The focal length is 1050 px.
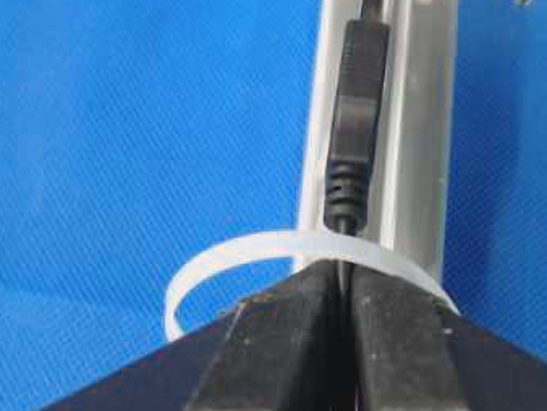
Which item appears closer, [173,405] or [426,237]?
[173,405]

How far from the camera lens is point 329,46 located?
0.23 metres

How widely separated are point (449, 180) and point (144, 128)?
7.2 centimetres

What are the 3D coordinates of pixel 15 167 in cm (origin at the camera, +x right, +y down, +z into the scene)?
(-5.8, -0.8, 24.3)

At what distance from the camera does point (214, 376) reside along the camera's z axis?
0.10 meters

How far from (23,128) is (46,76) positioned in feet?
0.05

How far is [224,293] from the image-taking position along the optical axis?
23.0cm

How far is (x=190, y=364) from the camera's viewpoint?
105mm

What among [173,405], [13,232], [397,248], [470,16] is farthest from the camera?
[470,16]

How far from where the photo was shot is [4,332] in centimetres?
22.6

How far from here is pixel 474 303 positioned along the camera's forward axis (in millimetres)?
233

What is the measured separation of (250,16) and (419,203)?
7.4cm

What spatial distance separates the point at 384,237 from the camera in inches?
8.33

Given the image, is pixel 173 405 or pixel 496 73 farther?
pixel 496 73

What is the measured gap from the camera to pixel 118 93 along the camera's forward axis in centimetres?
25.2

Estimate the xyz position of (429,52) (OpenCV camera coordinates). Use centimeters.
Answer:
(3.4, -3.3, 22.9)

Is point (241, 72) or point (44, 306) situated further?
point (241, 72)

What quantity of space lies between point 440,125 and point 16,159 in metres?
0.10

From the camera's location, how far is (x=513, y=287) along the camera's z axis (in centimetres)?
23.4

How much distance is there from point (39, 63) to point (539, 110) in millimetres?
120

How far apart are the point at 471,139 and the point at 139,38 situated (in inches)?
3.28

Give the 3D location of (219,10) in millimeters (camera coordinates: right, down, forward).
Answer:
(-13, -48, 262)

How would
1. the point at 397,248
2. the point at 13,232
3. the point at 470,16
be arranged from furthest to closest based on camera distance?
the point at 470,16 → the point at 13,232 → the point at 397,248
